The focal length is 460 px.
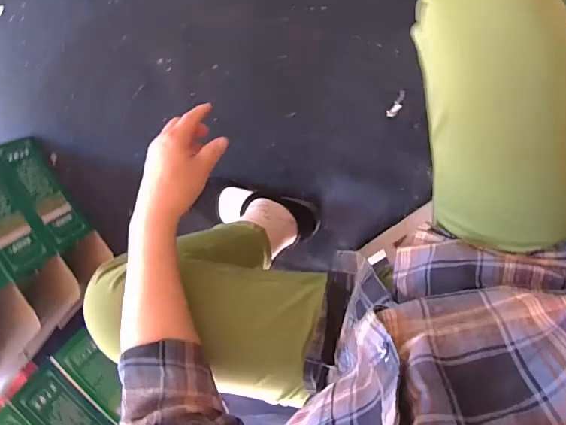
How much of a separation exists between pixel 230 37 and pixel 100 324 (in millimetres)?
522

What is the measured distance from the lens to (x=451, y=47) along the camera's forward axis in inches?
11.92

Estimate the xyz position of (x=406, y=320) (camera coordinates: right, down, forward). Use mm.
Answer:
(86, 80, 321)

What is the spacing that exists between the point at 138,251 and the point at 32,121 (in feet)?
2.360

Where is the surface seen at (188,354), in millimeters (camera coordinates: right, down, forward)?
(-89, 130, 404)

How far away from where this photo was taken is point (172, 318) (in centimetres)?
40.3

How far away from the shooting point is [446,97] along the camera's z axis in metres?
0.332

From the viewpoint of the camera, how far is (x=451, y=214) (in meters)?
0.421

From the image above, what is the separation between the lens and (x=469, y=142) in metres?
0.345

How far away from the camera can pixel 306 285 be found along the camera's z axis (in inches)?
20.34

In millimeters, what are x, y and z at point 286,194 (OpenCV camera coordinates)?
(6, -31, 790)

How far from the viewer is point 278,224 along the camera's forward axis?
70.5 centimetres

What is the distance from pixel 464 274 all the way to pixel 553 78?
18.1 centimetres

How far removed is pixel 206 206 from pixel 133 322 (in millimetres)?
404

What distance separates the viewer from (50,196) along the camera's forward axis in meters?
0.898

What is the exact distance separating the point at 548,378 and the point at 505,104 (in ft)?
0.669

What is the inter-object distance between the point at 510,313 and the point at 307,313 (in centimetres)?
25.9

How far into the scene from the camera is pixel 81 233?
943mm
